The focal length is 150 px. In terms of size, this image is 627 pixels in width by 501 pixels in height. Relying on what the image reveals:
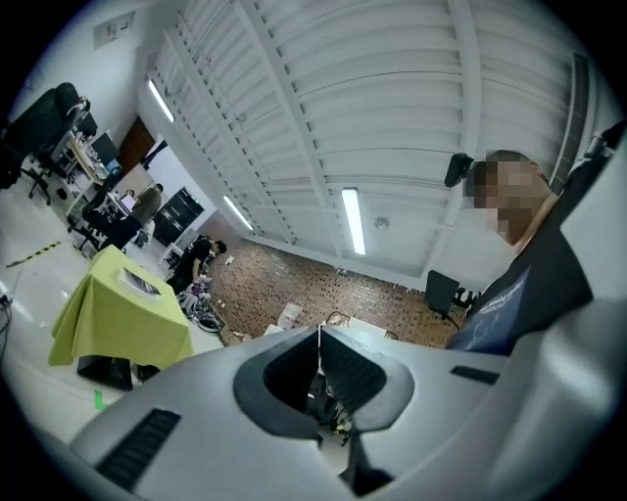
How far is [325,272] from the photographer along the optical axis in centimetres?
313.9

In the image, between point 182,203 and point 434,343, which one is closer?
point 434,343

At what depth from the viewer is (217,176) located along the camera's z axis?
3261 mm

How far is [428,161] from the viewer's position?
3.955 feet

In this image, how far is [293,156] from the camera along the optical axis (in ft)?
6.452

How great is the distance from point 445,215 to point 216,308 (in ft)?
16.886

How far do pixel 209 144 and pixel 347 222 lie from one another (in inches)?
137.66

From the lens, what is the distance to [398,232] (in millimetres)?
2181

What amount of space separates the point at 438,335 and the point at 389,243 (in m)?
1.748

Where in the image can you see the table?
[114,318]

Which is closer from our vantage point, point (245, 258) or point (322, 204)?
point (322, 204)

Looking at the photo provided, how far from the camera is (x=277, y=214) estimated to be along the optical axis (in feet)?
11.328

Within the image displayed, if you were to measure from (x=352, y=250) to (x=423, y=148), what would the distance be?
232.5 centimetres

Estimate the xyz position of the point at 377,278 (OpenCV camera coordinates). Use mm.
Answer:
(1179, 524, 2677)

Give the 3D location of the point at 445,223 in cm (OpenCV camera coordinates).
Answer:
(155.3, -33.1, 142.7)

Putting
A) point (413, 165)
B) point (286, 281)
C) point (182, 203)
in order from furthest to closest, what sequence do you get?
point (182, 203)
point (286, 281)
point (413, 165)

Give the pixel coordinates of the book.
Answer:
(143,285)

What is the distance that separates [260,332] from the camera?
106.58 inches

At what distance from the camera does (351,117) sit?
123.1cm
